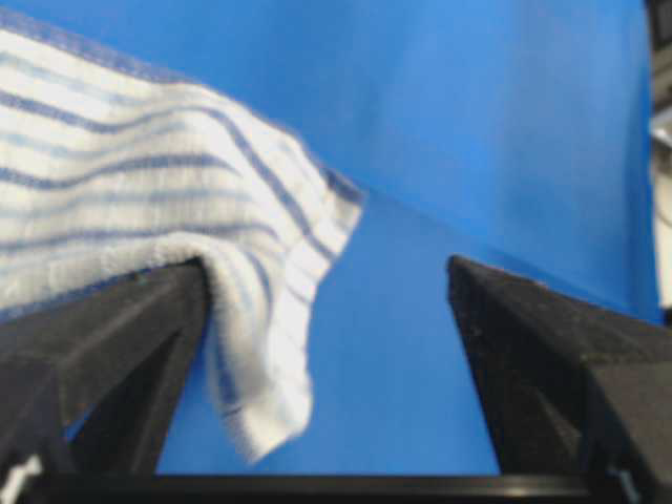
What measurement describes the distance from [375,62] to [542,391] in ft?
0.735

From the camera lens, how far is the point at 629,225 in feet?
1.164

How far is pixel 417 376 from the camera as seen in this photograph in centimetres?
27.5

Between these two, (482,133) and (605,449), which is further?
(482,133)

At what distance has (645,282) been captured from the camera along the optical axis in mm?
343

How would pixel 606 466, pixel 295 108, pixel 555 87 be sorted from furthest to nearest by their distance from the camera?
pixel 555 87 → pixel 295 108 → pixel 606 466

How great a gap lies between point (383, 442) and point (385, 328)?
4.5 cm

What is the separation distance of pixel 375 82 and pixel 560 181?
0.117 metres

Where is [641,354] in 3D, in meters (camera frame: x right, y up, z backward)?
(0.045, -0.015, -0.094)

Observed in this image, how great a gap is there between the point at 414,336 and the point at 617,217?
15.3 cm

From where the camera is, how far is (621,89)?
391 mm

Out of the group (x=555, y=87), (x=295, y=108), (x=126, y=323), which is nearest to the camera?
(x=126, y=323)

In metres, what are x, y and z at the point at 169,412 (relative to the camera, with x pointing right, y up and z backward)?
(-0.032, -0.034, -0.137)

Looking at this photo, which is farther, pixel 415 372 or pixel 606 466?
pixel 415 372

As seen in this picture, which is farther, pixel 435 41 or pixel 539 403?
pixel 435 41

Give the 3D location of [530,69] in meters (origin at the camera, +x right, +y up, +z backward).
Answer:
(0.111, 0.096, -0.357)

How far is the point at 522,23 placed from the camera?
36.3 cm

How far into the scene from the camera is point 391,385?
26.7 centimetres

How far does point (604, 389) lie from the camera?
0.286ft

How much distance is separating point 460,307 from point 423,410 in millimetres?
131

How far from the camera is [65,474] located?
0.306ft

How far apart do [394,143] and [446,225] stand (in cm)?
4.4

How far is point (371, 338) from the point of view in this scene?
0.875 ft
